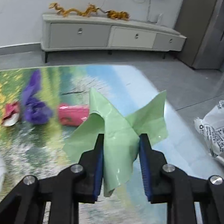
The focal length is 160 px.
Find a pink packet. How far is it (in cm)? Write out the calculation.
Pixel: (73, 114)
Endpoints: (72, 126), (73, 105)
Span in the image = √((73 - 72)² + (126 - 105)²) = 21 px
Physical span ≈ 3.6 cm
Depth = focal length · physical span / span in the image = 160 · 3.6 / 21 = 27.4 cm
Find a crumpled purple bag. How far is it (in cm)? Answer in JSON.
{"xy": [34, 106], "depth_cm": 23.9}
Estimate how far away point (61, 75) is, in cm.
39.5
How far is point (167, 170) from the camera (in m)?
0.076
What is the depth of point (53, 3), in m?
1.129
